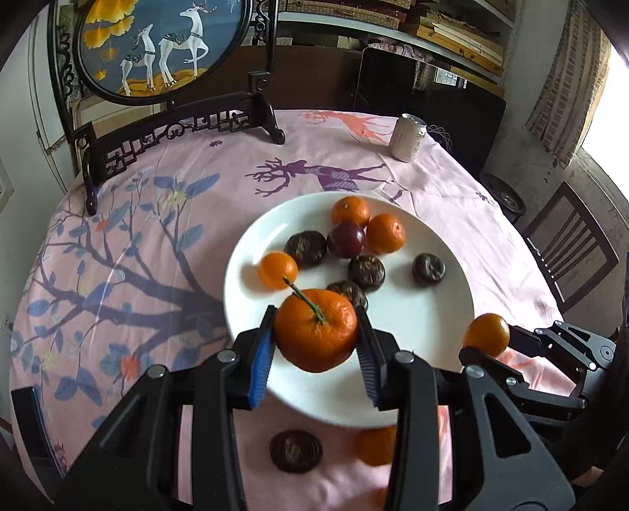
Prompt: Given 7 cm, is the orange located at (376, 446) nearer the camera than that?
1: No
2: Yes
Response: 1: No

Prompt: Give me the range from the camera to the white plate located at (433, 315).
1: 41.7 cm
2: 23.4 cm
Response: 2: 23.4 cm

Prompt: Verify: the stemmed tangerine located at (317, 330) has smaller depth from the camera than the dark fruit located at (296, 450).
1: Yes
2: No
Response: 1: Yes

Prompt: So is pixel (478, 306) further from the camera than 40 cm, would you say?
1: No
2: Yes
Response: 1: No

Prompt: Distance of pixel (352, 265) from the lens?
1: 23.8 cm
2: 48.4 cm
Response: 1: 23.8 cm

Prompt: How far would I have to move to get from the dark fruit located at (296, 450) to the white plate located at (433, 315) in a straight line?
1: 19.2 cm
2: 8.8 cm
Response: 1: 19.2 cm

